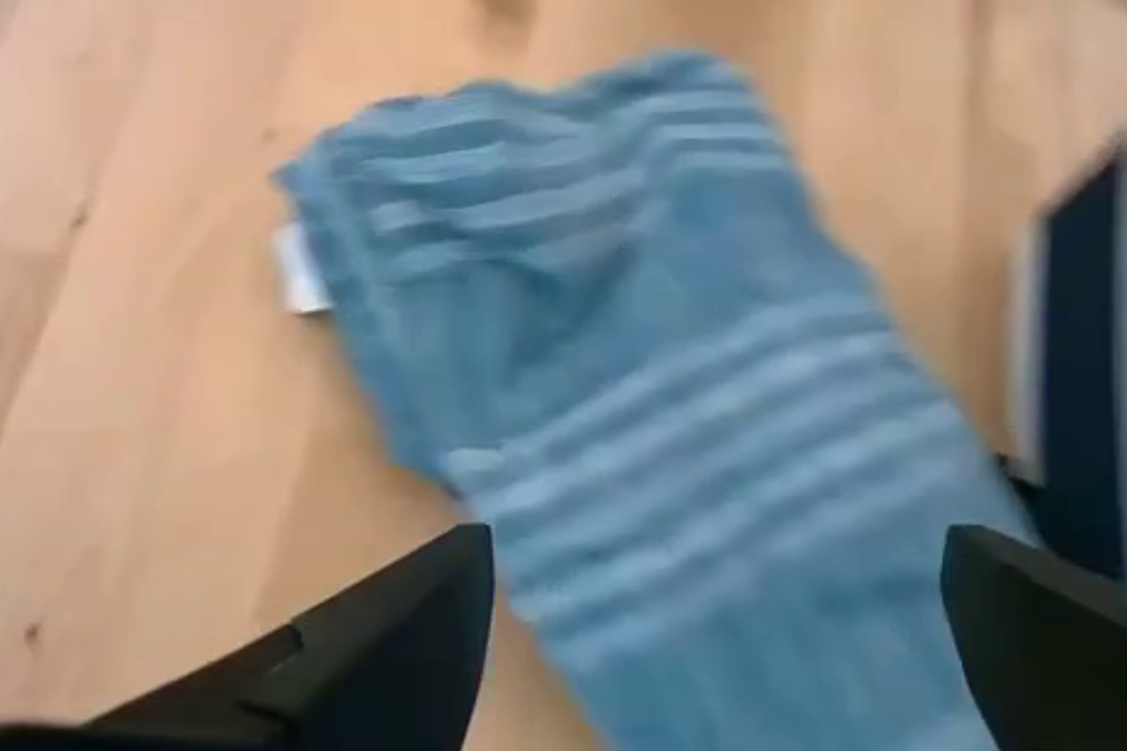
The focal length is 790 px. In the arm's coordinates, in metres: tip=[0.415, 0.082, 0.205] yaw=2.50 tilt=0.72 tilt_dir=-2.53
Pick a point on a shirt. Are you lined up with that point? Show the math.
Shirt: at (676, 462)
Where the gripper would land if lowered vertically: (547, 646)
Error right in the picture ≈ 0.043 m
Error up in the picture ≈ 0.065 m
Picture right, in the arm's axes = (cos(yaw), sin(yaw)) = (cos(2.50), sin(2.50)) = (-0.801, 0.598)
Picture up, in the arm's axes = (-sin(yaw), cos(yaw)) = (-0.598, -0.801)
Move = error right × picture right + error up × picture up = 0.043 × (-0.801, 0.598) + 0.065 × (-0.598, -0.801) = (-0.073, -0.026) m
New position = tip + move = (0.415, 0.082) + (-0.073, -0.026) = (0.342, 0.056) m
Distance to move = √((-0.073)² + (-0.026)²) = 0.077 m
Lined up (within 0.02 m)? 0.077 ≥ 0.02, so no
